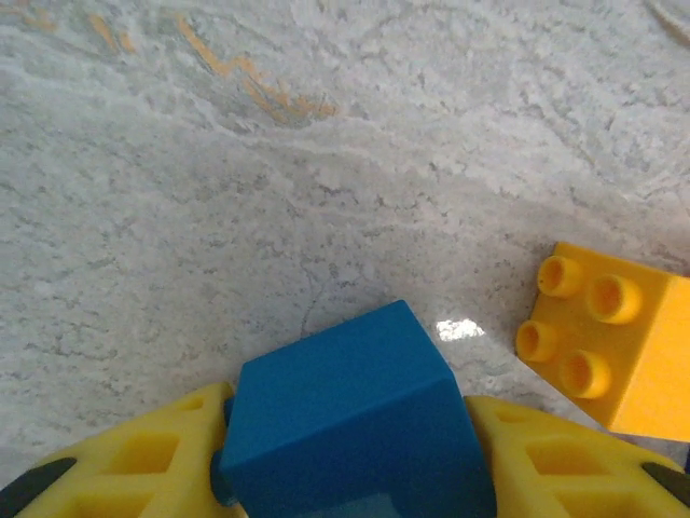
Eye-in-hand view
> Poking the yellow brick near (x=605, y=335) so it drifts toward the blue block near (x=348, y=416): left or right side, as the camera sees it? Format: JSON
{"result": "right"}
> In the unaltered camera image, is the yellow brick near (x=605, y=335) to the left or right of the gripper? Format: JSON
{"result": "right"}
